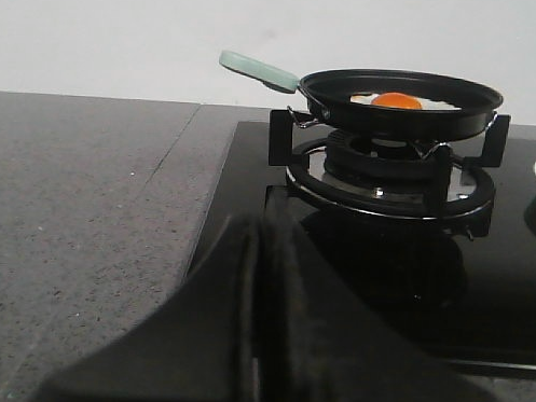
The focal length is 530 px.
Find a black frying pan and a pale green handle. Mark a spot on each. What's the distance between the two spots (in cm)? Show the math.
Black frying pan: pixel (398, 122), depth ≈ 37.6 cm
Pale green handle: pixel (258, 71), depth ≈ 38.1 cm
Gap in the image plane ≈ 10.6 cm
Depth gap = 38.1 − 37.6 = 0.5 cm
Straight-line distance = √(gap in the image plane² + depth gap²) = √(10.6² + 0.5²) = 10.6 cm
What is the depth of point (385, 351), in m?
0.07
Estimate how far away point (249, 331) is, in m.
0.08
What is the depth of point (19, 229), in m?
0.36
